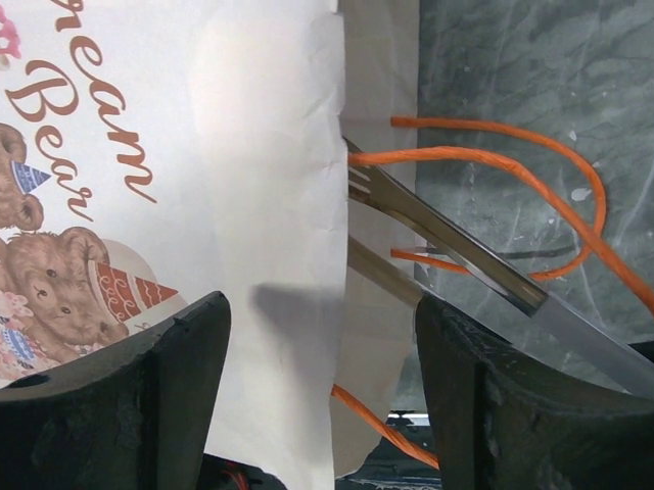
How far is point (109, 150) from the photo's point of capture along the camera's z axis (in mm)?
158

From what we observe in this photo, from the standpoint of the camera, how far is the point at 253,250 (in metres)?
0.15

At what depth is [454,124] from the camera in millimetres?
217

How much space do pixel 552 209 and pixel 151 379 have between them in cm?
20.2

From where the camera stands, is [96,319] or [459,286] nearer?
[96,319]

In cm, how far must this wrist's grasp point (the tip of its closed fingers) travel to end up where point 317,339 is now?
1.5

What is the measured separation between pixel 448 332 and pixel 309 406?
0.259 feet

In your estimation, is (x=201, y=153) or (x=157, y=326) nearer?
(x=157, y=326)

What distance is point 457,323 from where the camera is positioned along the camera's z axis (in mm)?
110

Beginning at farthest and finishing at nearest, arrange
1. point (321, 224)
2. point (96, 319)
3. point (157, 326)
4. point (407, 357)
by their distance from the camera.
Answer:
point (407, 357), point (96, 319), point (321, 224), point (157, 326)

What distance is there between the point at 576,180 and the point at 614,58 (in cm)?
5.5

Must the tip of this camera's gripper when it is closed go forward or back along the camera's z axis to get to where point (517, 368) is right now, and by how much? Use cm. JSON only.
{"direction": "back", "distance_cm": 6.7}

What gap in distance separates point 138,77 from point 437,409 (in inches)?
5.31

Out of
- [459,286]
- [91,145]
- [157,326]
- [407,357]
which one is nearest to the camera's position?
[157,326]

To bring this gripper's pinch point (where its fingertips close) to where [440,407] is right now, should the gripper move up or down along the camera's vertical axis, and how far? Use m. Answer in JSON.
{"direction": "down", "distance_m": 0.023}

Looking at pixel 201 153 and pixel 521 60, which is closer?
pixel 201 153

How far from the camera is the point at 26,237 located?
0.19 meters

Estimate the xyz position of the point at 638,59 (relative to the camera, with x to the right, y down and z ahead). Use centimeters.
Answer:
(13.3, -7.9, 18.3)

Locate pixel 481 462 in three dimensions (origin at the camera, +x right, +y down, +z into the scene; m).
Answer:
(0.029, 0.040, 0.080)

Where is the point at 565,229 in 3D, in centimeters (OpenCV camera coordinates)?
(12.1, -0.8, 22.0)

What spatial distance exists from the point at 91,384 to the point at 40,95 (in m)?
0.13

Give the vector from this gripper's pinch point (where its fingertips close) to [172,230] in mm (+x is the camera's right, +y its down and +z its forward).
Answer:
(-54, -24, 12)

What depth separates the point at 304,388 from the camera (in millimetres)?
162

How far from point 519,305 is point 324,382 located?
78 millimetres

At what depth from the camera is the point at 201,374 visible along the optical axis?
120 millimetres

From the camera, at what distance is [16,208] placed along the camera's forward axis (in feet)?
0.61

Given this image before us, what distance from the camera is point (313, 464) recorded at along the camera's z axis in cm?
17.2
